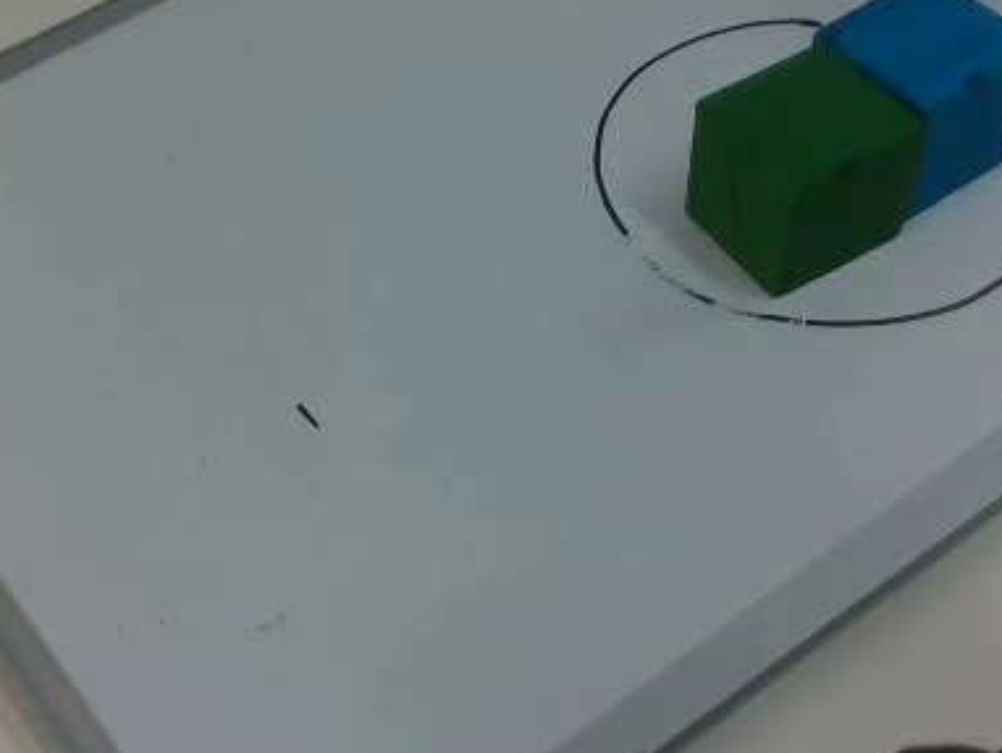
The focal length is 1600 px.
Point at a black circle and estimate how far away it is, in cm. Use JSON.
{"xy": [764, 316], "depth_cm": 51.2}
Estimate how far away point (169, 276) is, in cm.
55.4
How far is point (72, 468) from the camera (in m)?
0.50
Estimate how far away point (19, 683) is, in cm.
45.6
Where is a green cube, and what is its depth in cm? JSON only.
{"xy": [806, 150], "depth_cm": 48.6}
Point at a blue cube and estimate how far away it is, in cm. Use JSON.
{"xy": [945, 53], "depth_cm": 50.4}
